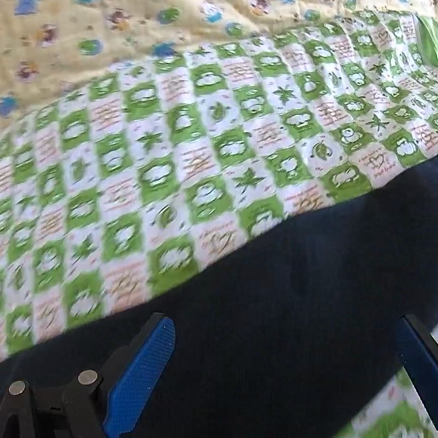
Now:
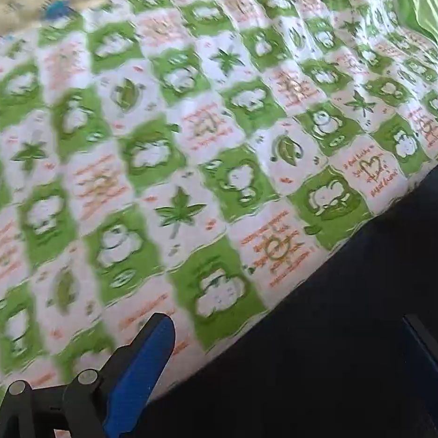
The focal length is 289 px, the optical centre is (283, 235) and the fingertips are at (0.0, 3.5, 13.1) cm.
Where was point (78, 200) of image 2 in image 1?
[182, 169]
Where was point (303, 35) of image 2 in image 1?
[339, 77]
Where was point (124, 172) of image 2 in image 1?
[214, 156]
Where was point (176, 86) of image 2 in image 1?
[250, 109]
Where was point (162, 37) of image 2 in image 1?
[240, 76]
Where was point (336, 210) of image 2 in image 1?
[348, 184]
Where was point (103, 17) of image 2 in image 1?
[199, 59]
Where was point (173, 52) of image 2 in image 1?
[248, 87]
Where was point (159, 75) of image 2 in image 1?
[239, 101]
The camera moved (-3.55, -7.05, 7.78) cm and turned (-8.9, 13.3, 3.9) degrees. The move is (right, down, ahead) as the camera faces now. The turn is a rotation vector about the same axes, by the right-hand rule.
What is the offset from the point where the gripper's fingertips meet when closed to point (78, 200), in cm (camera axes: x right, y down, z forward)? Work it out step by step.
In image 1: (182, 169)
Lens distortion: large, but it mostly cancels out here
Without the rotation = (182, 169) rotated by (8.9, -13.3, -3.9) degrees = (83, 119)
Shift in y = 119 - 200 = -81 px
Pixels from centre = 119 - 235 = -116 px
Depth = (focal length * move down - pixels from centre * move ahead) / shift = (289 * (-7.05) - (-116) * 7.78) / (-81) = (-2037.45 - (-902.48)) / (-81) = -1134.97 / (-81) = 14.0 cm
Right of the camera: about -12.2 cm
Down from the camera: about -2.1 cm
From the fingertips = (right, down, depth) - fingertips = (-12.2, -2.1, 14.0) - (0.0, 3.5, 13.1) = (-12.2, -5.6, 0.9) cm
Between the fingers? no
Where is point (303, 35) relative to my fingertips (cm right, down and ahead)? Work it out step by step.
In image 1: (339, 77)
Lens distortion: too large to triangulate
Depth: about 22.8 cm
Right of the camera: about 1.9 cm
Down from the camera: about -19.0 cm
From the fingertips = (right, down, depth) - fingertips = (1.9, -19.0, 22.8) - (0.0, 3.5, 13.1) = (1.9, -22.5, 9.7) cm
Between the fingers? no
